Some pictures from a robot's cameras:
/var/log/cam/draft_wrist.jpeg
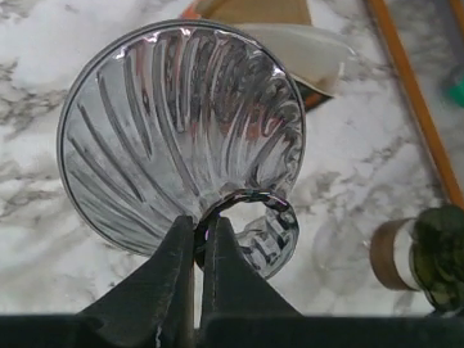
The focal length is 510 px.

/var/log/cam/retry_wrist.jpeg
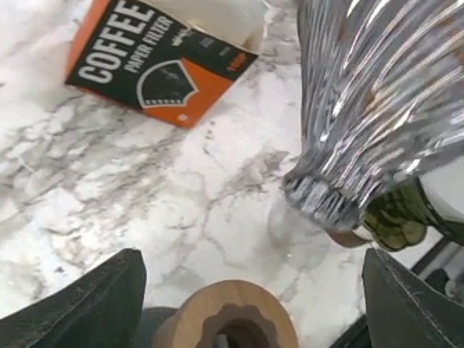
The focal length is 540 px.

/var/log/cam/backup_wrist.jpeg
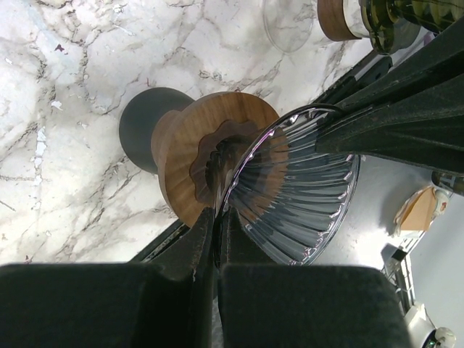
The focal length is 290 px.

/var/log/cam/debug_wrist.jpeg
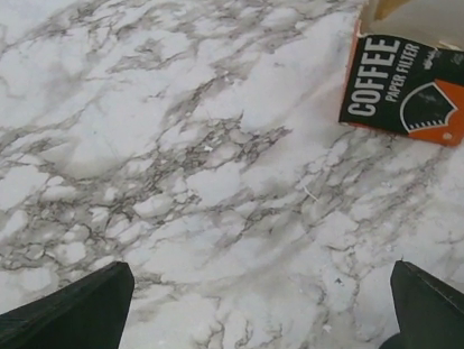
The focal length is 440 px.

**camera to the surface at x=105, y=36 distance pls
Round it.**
55 cm

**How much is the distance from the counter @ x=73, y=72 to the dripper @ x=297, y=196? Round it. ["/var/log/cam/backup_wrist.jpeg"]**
22 cm

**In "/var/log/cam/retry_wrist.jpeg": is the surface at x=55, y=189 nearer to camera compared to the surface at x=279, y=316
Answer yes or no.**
no

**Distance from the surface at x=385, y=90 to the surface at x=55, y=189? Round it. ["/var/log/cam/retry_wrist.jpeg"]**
36 cm

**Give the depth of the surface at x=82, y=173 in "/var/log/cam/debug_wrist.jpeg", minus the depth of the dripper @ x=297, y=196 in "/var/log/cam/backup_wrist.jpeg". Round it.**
29 cm

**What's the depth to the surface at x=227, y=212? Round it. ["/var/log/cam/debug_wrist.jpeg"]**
46 cm

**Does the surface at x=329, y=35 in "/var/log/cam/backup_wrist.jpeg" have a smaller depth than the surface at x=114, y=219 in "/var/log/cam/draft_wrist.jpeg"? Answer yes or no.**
no

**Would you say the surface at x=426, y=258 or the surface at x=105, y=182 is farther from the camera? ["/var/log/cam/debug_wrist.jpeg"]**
the surface at x=105, y=182

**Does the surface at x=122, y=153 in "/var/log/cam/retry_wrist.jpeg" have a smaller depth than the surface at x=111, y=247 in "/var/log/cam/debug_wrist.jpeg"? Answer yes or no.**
no

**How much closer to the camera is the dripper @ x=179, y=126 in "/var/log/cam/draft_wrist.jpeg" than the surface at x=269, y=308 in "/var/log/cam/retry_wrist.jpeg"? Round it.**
20 cm

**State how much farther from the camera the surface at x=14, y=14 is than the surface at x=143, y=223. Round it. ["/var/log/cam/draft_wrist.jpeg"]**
25 cm

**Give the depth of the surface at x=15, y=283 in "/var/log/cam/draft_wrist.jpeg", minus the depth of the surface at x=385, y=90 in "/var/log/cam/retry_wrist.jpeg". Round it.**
21 cm

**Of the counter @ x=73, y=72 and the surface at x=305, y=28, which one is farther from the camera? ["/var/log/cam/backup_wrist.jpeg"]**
the surface at x=305, y=28

